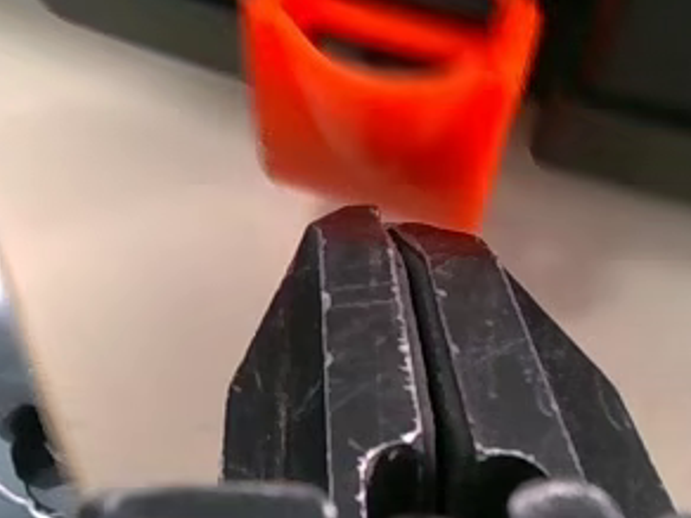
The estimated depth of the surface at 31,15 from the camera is 150 mm.
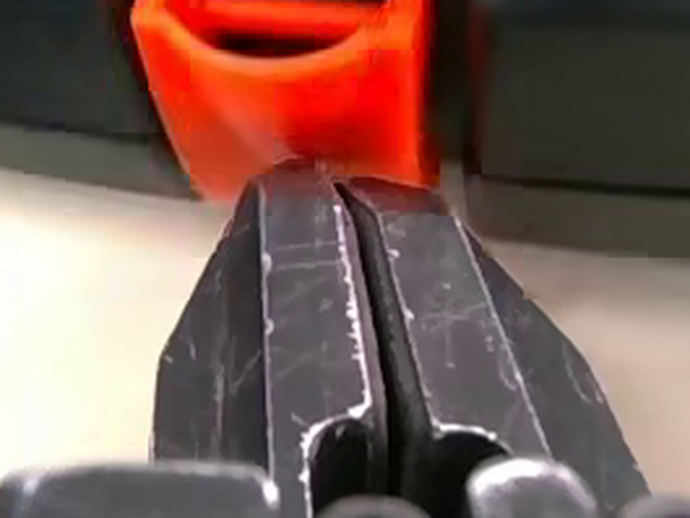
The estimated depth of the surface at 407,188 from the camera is 93 mm.
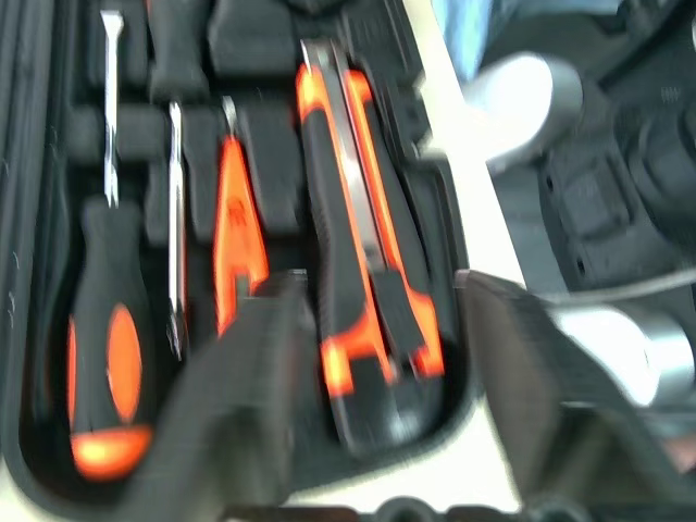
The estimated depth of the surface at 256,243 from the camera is 146 mm.
